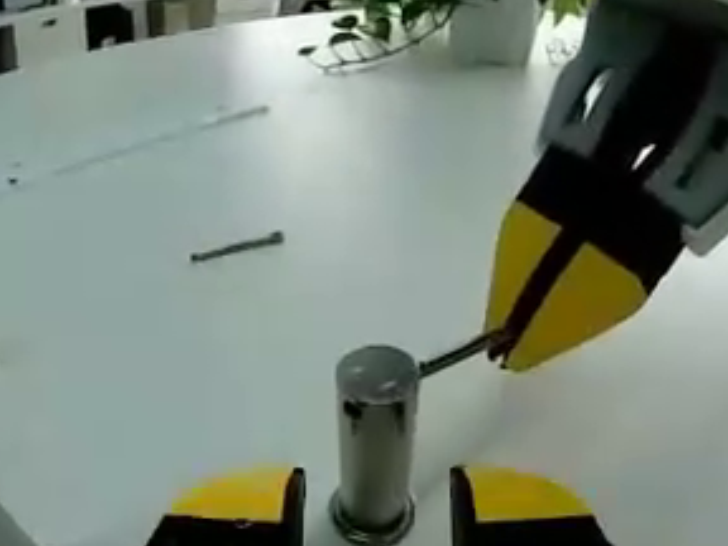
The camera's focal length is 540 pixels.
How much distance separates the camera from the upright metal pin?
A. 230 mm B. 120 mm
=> B. 120 mm
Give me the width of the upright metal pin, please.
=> 18 mm
